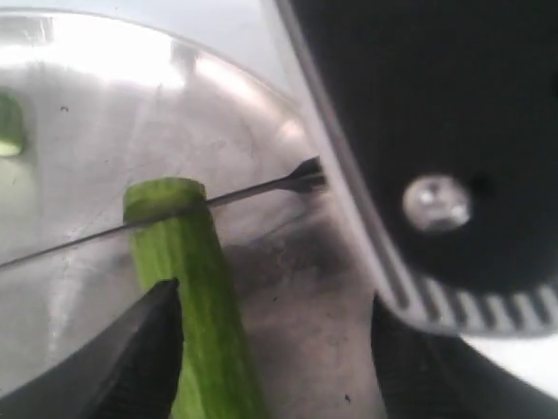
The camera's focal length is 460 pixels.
How much distance lies between the surface at (465, 350) and the green vegetable at pixel (193, 296), point to point? Roughly is fine. Answer: 72 mm.
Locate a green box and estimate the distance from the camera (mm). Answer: Not in frame.
Where in the image do you see the steel plate, and how far from the camera (in mm)? Answer: (85, 89), 182 mm
